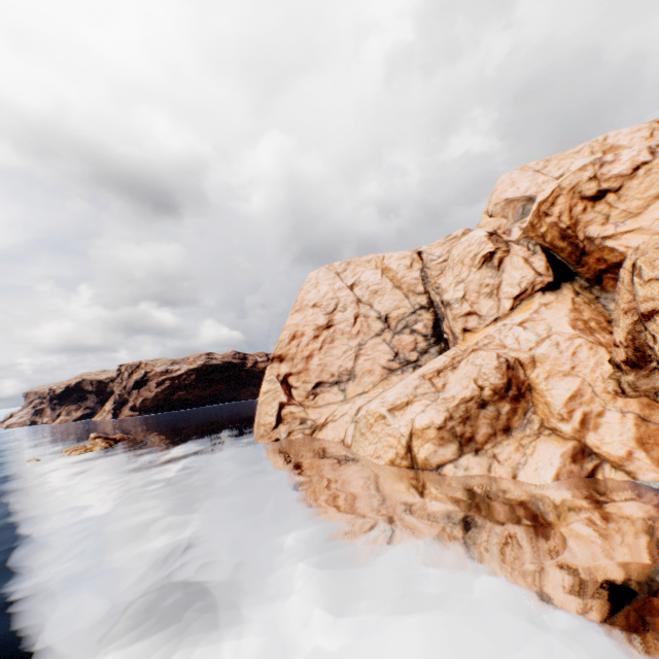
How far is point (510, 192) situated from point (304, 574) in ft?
209

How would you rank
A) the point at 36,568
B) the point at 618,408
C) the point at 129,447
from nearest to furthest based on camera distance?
the point at 36,568, the point at 618,408, the point at 129,447

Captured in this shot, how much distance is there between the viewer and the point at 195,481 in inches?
1160

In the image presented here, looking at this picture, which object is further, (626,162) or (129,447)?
(129,447)

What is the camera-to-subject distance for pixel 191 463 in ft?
116

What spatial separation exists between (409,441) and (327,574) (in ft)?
46.1

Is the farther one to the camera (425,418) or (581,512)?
(425,418)

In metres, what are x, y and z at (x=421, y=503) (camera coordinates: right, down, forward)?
(5.59, 10.52, 19.98)

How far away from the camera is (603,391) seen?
76.9ft

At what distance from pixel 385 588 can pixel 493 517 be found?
25.1 feet

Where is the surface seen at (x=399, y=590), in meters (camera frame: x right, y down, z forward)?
(2.74, 10.29, 12.98)

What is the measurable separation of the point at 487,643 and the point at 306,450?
85.4 feet

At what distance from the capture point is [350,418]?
124 ft

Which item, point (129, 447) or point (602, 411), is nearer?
point (602, 411)

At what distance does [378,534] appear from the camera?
1712 cm

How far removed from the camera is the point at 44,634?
42.5ft

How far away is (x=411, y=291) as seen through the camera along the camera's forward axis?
52344 millimetres

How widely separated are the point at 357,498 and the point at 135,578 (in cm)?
1270

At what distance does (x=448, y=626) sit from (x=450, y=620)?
0.28 metres

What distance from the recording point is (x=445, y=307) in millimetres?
43156

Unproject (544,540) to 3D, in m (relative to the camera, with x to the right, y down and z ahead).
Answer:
(9.76, 9.58, 14.98)

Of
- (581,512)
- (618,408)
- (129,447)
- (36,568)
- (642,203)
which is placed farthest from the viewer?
(129,447)

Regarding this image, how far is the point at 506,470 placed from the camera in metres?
22.6
